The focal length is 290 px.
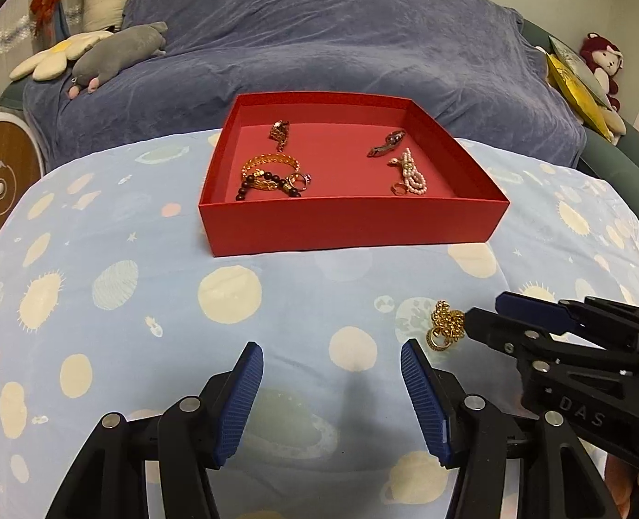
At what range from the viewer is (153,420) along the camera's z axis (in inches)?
2.73

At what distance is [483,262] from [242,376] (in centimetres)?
21.7

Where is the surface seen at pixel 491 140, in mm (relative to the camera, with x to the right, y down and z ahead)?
(573, -414, 783)

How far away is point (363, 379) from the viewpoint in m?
0.155

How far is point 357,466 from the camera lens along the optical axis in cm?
12.1

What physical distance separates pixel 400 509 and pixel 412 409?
6.1cm

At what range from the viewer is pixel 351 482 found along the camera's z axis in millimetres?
115

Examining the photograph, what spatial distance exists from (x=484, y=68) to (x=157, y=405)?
1394 mm

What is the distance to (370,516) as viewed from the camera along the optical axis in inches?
4.00

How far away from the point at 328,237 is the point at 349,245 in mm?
19

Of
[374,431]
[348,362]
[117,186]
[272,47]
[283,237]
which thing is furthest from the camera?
[272,47]

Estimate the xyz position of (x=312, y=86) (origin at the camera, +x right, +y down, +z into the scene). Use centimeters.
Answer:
(-2.5, -48.3, 70.0)

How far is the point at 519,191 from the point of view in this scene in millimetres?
303

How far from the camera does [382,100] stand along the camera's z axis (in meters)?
0.348

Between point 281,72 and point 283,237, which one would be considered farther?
point 281,72

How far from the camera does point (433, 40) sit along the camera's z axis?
0.885m

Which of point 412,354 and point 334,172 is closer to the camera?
point 412,354

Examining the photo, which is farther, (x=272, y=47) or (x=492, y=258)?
(x=272, y=47)

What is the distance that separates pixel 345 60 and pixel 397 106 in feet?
1.641

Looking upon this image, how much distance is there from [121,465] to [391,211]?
200mm

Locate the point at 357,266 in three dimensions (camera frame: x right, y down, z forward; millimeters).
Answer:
(27, 5, 209)

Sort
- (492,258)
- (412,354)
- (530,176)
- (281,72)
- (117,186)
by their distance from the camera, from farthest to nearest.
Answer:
(281,72), (530,176), (117,186), (492,258), (412,354)

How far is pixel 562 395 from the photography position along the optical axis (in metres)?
0.061
